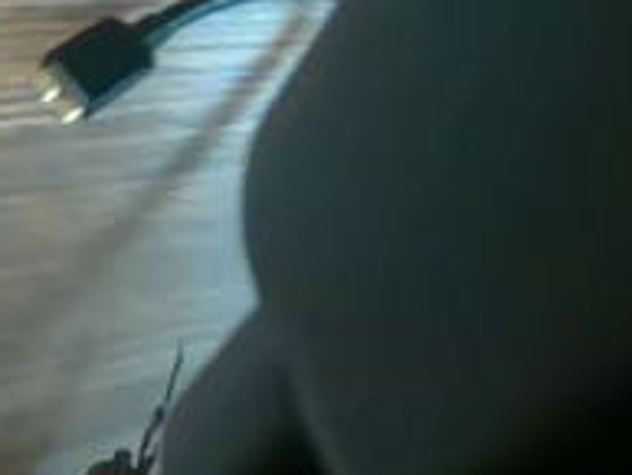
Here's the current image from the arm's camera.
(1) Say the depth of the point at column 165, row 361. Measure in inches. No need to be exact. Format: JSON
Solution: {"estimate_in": 10}
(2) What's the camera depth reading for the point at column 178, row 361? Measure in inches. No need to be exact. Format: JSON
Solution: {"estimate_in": 11}
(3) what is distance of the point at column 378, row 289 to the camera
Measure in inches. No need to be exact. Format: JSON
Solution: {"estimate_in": 2}
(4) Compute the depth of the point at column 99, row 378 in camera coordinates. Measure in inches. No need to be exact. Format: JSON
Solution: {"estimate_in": 10}
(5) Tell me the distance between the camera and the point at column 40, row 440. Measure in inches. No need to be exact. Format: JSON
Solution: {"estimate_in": 10}
